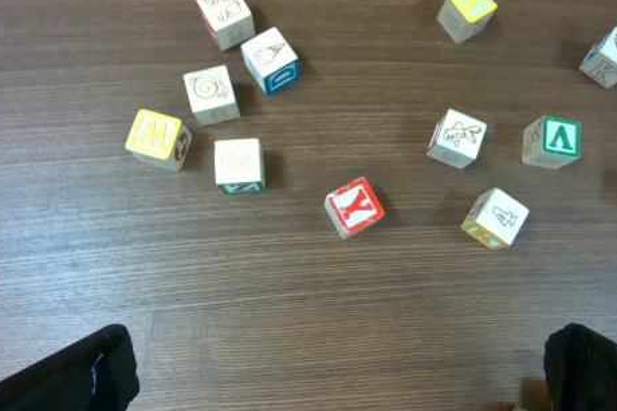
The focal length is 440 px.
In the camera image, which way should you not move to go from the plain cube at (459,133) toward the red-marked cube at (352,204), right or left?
Right.

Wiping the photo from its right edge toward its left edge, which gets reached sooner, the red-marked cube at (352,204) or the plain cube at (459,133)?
The plain cube.

